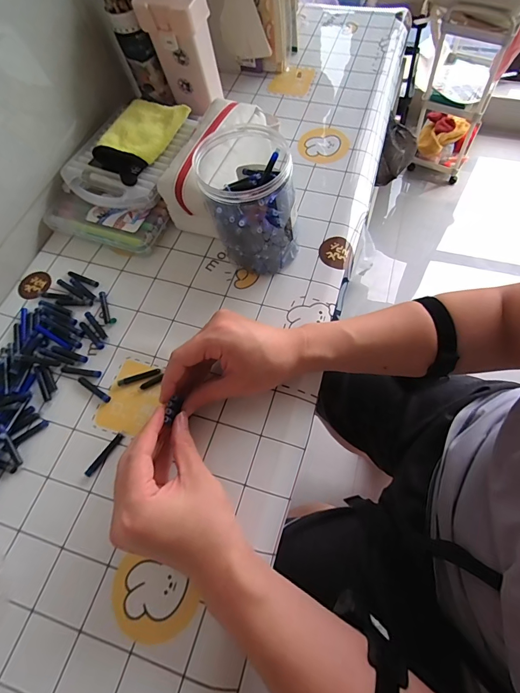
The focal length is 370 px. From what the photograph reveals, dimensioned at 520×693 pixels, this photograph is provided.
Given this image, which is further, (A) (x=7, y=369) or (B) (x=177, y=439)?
(A) (x=7, y=369)

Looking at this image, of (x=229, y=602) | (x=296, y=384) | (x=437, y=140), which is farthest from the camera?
(x=437, y=140)

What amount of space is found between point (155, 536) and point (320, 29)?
860 mm

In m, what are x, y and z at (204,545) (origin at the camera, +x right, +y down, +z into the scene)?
(-0.040, 0.152, 0.320)

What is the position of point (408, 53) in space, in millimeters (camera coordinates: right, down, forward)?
(559, -1104, 1212)

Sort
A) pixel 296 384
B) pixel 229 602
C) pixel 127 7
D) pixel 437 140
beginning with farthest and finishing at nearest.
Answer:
pixel 437 140 → pixel 127 7 → pixel 296 384 → pixel 229 602

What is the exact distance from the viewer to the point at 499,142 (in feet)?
5.045

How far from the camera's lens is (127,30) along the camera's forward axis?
1.601ft

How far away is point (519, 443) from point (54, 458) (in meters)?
0.482

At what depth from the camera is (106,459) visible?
0.423 m

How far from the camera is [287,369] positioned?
373mm

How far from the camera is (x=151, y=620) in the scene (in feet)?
1.200

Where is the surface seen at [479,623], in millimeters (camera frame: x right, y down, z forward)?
(233, 286, 405)

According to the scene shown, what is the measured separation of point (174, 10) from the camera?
1.425ft

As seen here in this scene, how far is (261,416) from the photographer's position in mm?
411

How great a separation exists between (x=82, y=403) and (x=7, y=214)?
261 millimetres

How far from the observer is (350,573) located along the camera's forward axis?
0.510 meters

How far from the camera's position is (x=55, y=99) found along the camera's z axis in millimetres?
495

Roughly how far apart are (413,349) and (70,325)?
1.326 feet

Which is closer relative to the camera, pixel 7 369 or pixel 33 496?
pixel 33 496

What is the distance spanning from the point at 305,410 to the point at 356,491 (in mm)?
764

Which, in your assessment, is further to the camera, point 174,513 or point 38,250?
point 38,250

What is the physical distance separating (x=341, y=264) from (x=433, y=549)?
34.4 cm
